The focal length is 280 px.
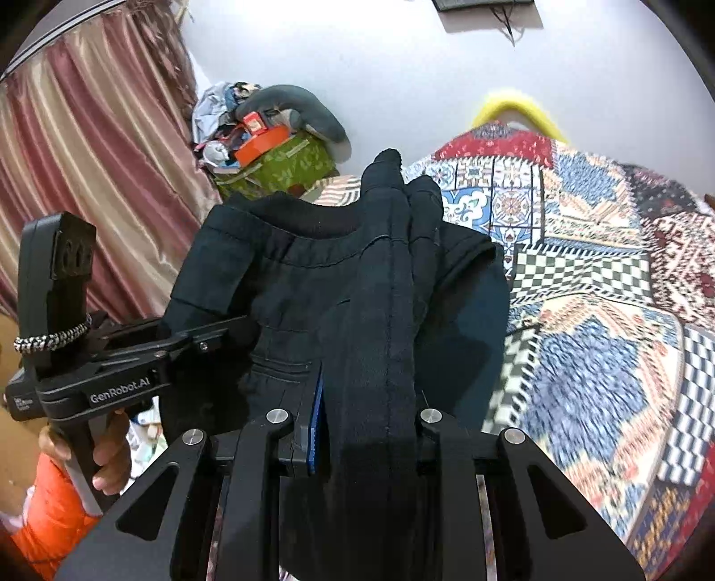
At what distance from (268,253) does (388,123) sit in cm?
132.3

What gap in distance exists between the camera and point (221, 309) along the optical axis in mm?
160

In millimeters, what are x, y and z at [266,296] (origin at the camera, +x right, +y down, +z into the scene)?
(-54, 0, 177)

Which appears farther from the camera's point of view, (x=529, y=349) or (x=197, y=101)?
(x=197, y=101)

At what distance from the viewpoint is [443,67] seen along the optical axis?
2.682 feet

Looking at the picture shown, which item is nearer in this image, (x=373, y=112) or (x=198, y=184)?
(x=373, y=112)

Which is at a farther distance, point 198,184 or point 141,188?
point 198,184

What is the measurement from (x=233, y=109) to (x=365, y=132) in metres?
0.767

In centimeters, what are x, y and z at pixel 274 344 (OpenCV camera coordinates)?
(-4.6, 3.0, 16.6)

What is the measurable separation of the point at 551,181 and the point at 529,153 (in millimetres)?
75

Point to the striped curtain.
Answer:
[90, 170]

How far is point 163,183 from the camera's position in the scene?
1178 mm

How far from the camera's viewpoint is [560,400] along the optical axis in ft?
0.463

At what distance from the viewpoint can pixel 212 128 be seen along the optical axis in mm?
1312

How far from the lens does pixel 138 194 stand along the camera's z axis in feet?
3.568

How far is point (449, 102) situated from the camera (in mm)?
945

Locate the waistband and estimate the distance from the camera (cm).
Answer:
(304, 224), 19.4 cm

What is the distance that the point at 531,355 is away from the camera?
195 mm

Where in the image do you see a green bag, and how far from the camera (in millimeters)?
(277, 166), 1180 millimeters

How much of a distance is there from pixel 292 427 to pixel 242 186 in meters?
1.503

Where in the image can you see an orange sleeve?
(45,505)
